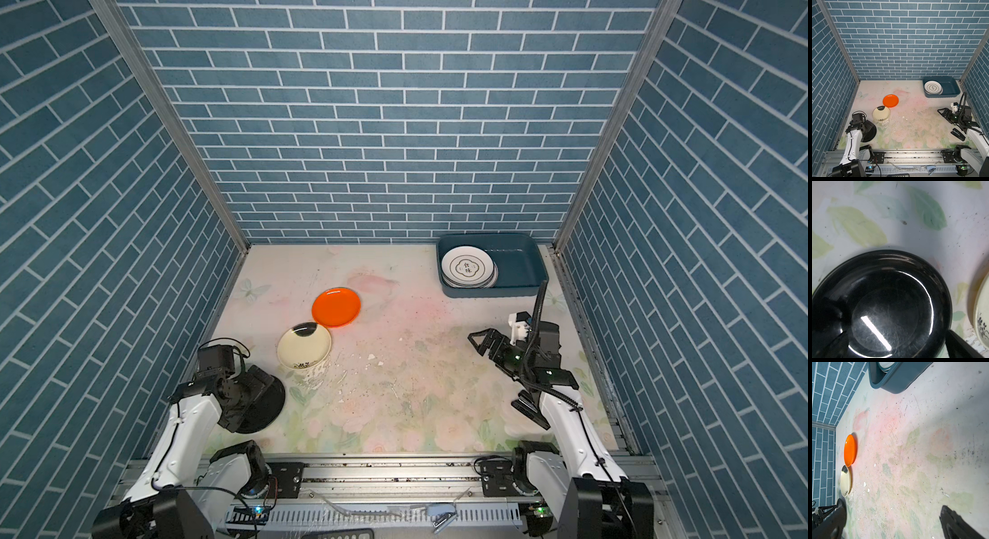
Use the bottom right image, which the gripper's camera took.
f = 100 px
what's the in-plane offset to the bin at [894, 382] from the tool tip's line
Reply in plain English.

Aligning the claw with the bin at [894, 382] in the gripper's frame takes 11 mm to the right and 122 mm up.

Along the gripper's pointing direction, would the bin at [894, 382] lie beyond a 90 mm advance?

yes

